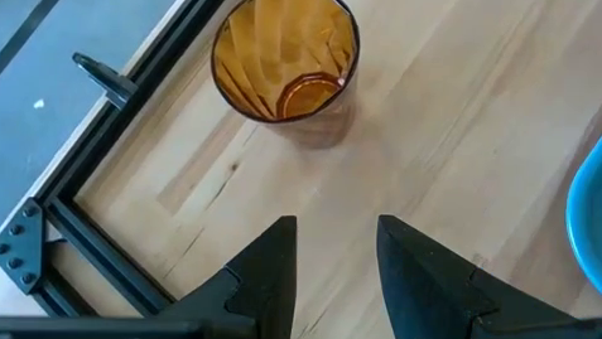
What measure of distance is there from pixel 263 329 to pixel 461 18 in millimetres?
343

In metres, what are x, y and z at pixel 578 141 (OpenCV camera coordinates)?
(0.205, -0.021, 0.298)

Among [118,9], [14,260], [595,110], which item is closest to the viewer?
[595,110]

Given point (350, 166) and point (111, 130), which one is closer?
point (350, 166)

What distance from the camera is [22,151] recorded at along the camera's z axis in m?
1.480

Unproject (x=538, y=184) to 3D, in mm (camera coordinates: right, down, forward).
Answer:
(175, 11, 298)

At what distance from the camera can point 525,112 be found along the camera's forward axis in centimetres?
31.0

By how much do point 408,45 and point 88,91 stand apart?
4.644 feet

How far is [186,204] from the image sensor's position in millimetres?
357

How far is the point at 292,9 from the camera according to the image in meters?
0.269

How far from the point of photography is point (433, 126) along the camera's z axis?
0.324 meters

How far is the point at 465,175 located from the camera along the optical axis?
12.24 inches

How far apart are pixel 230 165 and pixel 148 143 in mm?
85

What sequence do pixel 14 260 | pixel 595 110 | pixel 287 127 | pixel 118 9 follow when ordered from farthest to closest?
pixel 118 9 > pixel 14 260 > pixel 595 110 > pixel 287 127

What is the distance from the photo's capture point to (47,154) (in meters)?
1.451

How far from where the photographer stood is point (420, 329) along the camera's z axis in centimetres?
7.7

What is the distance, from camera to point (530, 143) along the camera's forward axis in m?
0.305

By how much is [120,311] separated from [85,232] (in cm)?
7.4

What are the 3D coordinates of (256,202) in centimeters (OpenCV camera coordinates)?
(-3.7, 2.7, 34.3)

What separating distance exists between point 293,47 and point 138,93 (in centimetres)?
15.7

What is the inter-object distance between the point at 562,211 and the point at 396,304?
26.2 centimetres

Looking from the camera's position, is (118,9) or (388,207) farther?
(118,9)

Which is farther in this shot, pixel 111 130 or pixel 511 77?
pixel 111 130
